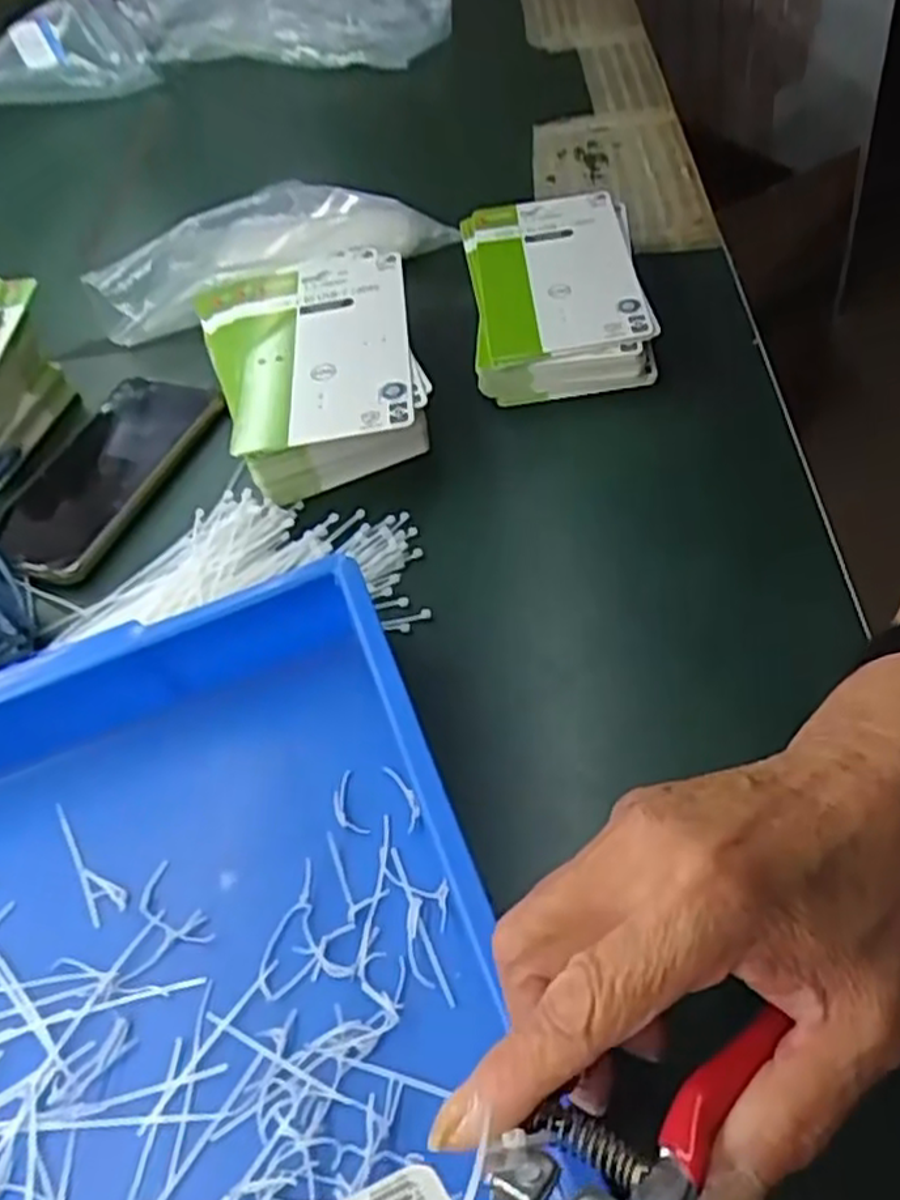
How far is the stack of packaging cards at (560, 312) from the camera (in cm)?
57.3
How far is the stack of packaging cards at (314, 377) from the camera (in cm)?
53.5
